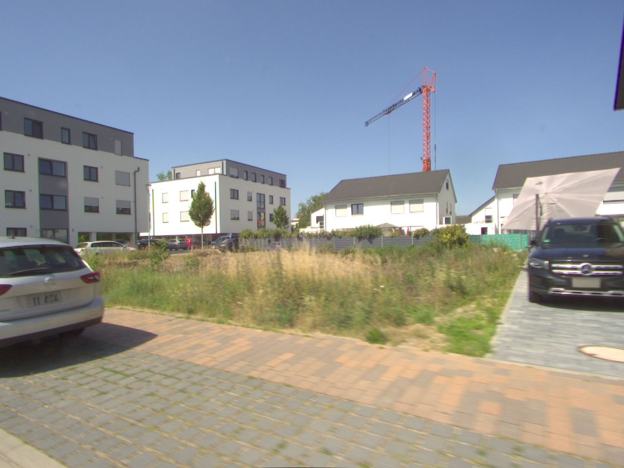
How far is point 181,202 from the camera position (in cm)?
5509

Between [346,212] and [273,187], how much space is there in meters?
20.4

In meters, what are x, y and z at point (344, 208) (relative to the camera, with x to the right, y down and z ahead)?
(3.97, -3.02, 47.64)

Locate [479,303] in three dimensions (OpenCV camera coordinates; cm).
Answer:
(315, 126, 731)

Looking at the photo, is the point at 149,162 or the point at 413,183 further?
the point at 413,183

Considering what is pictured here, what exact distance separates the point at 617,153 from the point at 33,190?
54.6 m

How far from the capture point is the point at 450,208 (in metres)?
49.4

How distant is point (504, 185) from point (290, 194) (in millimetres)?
37689

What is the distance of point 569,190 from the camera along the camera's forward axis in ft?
42.8

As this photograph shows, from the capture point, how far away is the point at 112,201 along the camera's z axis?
37.4 metres

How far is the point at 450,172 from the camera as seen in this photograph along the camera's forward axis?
159ft

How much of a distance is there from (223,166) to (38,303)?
51.0 meters

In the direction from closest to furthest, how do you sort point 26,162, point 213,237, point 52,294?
point 52,294, point 26,162, point 213,237

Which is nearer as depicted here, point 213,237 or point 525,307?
point 525,307

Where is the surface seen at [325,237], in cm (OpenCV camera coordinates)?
(116, 30, 3500)

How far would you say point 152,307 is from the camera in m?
7.68

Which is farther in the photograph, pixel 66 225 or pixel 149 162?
pixel 149 162

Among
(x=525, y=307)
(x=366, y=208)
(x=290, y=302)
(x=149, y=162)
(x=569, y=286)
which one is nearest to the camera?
(x=290, y=302)

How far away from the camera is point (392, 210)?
147 feet

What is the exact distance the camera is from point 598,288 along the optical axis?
664cm

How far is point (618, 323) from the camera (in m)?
6.02

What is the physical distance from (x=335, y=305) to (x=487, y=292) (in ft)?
16.5

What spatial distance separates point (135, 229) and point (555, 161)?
148 feet
